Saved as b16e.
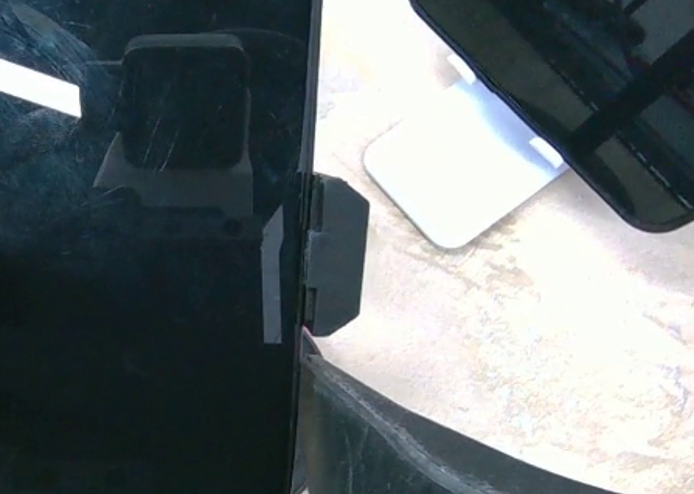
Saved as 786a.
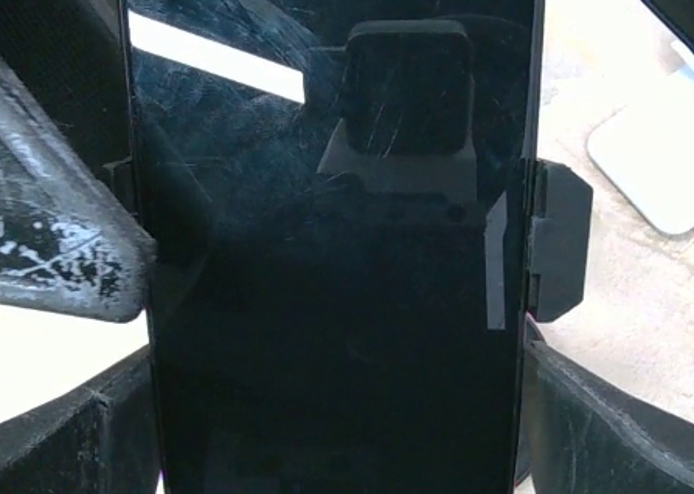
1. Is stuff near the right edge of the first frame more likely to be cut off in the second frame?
Yes
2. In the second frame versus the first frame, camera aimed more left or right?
Left
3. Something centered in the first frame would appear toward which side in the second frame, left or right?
Right
